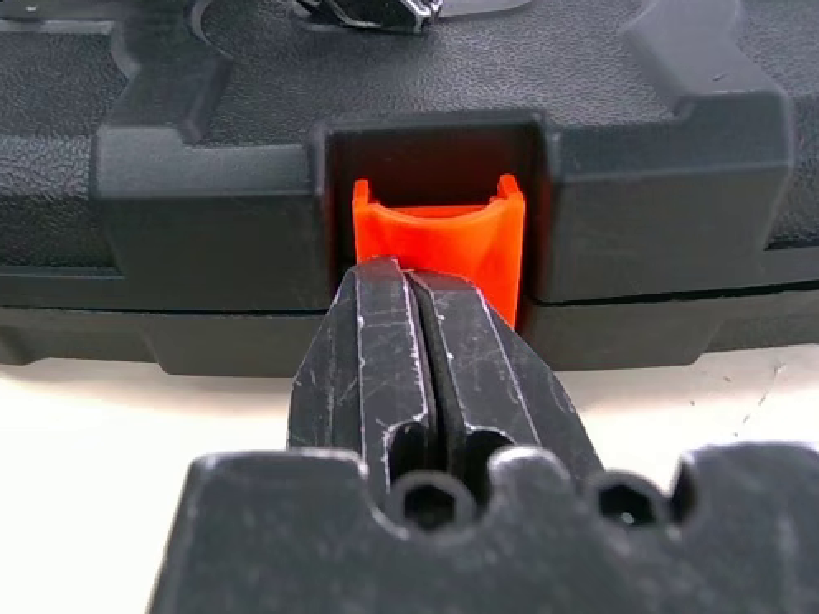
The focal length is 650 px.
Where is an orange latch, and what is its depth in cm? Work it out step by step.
Pixel: (466, 241)
Opposite edges: (355, 250), (522, 250)
Size in pixels = 522 − 355 = 167 px
Actual size ≈ 2.8 cm
Distance from the camera = focal length × actual size / size in pixels = 650 × 2.8 / 167 = 10.9 cm
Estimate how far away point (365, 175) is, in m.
0.112
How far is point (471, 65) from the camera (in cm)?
12.6
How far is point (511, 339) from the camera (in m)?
0.075
